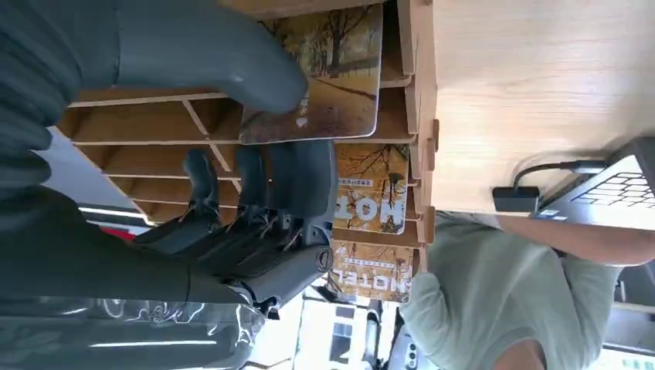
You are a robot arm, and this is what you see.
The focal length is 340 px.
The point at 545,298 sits 57.2cm from the camera.
